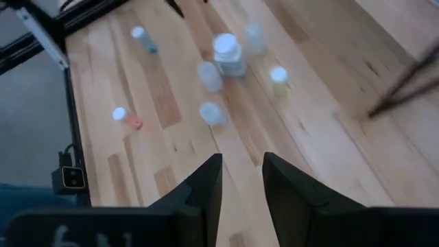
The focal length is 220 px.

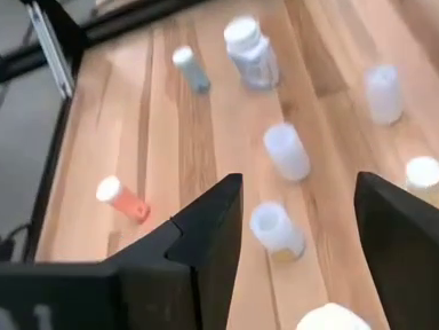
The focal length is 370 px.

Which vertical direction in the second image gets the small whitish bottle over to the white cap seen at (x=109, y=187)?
Down.
